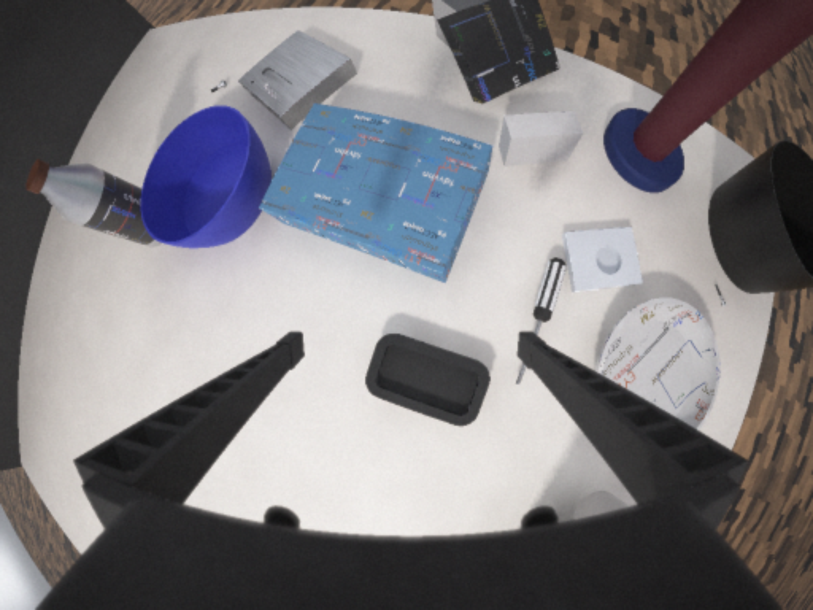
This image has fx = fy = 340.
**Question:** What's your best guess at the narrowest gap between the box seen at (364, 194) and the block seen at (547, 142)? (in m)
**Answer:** 0.016 metres

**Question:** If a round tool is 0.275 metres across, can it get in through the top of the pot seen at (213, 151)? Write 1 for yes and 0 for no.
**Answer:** 0

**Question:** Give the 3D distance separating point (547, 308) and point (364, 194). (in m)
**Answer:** 0.168 metres

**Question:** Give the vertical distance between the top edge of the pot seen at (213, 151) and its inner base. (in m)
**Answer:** 0.059 metres

